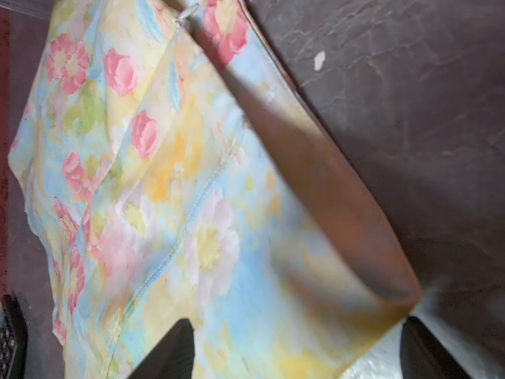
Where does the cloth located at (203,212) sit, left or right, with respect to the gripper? left
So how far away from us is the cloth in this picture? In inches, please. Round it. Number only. 6
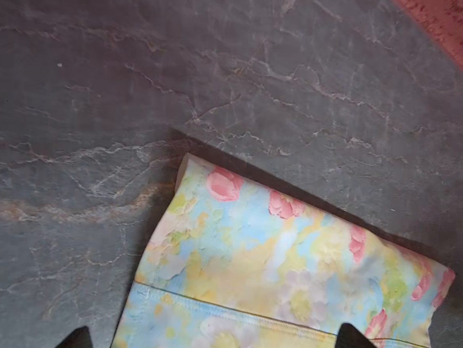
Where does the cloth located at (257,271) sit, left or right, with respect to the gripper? right
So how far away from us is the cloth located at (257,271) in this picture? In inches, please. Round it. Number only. 8
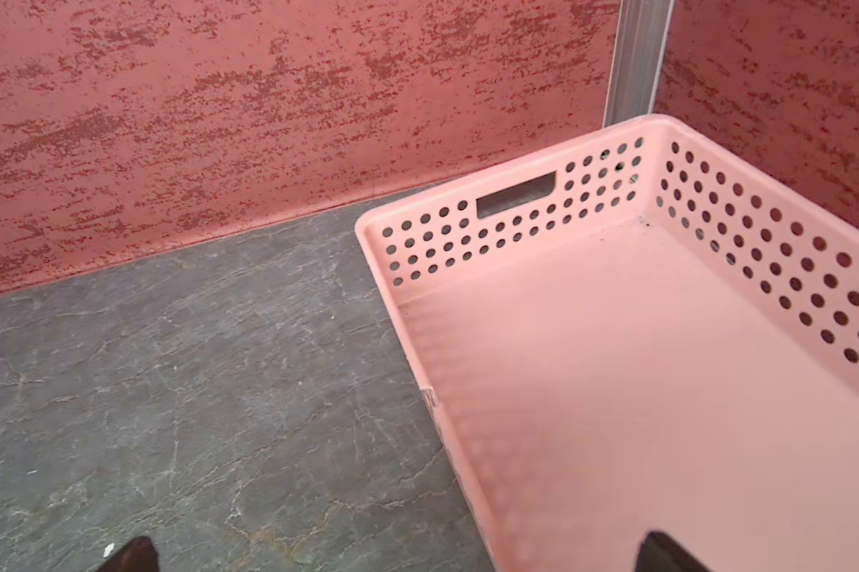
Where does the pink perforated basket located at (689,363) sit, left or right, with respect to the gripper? right
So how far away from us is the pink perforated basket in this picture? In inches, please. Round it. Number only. 13
